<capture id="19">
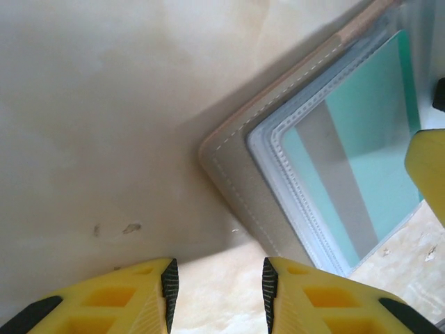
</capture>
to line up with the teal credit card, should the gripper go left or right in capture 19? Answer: right
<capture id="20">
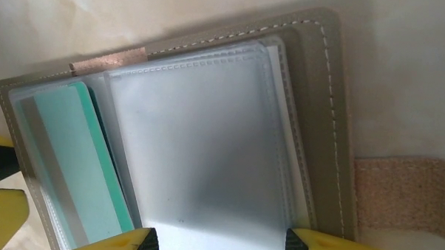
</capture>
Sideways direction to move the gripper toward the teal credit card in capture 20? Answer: left
